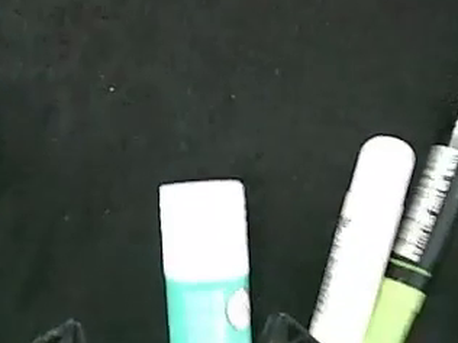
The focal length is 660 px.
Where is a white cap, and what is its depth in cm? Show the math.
Position in the image: (203, 213)
Endpoints: (200, 181), (207, 280)
Size in the image = sqrt((207 - 200)^2 + (280 - 181)^2) = 99 px
True size: about 2.3 cm
Depth = focal length * true size / size in the image = 660 * 2.3 / 99 = 15.3 cm
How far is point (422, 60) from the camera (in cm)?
16.0
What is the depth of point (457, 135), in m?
0.158
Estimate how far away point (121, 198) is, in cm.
16.6
